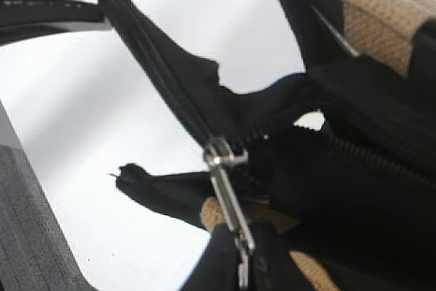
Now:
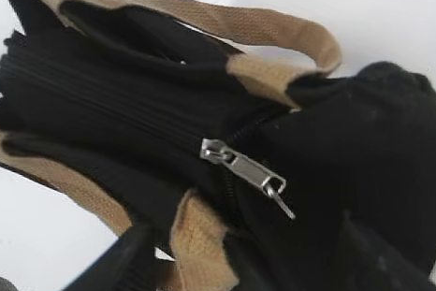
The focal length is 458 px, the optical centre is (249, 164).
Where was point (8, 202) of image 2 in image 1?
[124, 207]
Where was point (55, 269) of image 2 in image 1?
out of view
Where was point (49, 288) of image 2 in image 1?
out of view
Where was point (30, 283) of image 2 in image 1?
out of view
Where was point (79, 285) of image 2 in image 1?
on the gripper
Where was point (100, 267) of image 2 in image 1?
on the gripper
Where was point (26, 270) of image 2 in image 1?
out of view
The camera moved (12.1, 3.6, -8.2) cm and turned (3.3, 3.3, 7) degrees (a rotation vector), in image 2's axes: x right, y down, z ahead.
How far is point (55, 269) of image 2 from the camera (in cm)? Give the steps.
Same point in image 1: out of view, so can't triangulate
Depth by eye ≈ 43.0 cm
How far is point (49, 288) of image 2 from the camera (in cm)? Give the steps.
Same point in image 1: out of view, so can't triangulate
Depth by eye ≈ 43.0 cm
